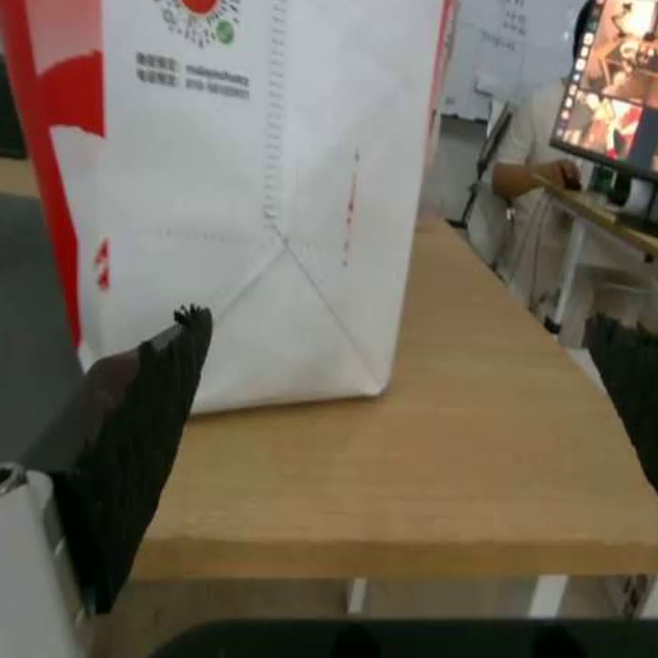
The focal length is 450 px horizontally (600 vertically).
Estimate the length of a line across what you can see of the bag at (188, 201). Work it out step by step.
Real size: about 24.0 cm
Opposite edges: (44, 201), (417, 201)
Apparent size = 417 - 44 = 373 px
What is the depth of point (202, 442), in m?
0.298
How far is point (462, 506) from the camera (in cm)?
31.2
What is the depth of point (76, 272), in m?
0.271
